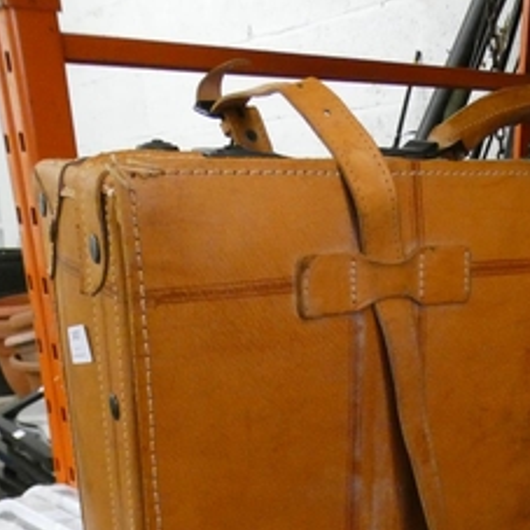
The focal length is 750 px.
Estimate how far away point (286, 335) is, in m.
0.527
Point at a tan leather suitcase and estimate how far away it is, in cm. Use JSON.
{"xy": [402, 391], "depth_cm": 56.0}
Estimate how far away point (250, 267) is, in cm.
50.7
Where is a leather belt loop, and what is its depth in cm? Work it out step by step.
Position in the image: (381, 281)
Endpoints: (297, 288), (468, 272)
Span in pixels = √((468 - 297)² + (288 - 272)²) = 172 px
Physical span ≈ 12.4 cm
Distance = focal length × physical span / span in pixels = 750 × 12.4 / 172 = 54.1 cm
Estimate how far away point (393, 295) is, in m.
0.548
